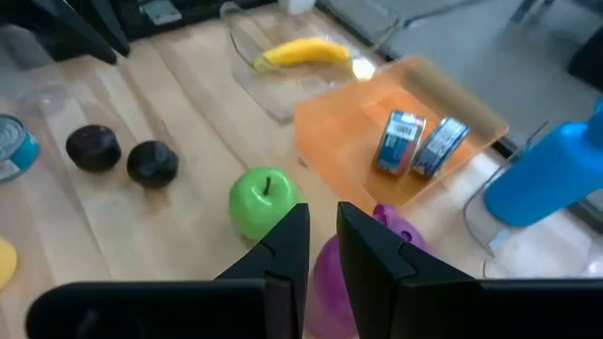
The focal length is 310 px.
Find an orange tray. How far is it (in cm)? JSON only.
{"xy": [340, 119], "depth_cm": 48.3}
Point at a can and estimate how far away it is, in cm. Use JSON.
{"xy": [405, 127], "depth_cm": 37.6}
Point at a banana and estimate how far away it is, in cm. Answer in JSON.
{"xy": [311, 50], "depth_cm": 52.6}
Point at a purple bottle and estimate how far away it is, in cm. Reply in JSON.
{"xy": [330, 315], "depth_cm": 22.6}
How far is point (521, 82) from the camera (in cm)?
207.7
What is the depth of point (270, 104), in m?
0.48
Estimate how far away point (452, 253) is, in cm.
37.8
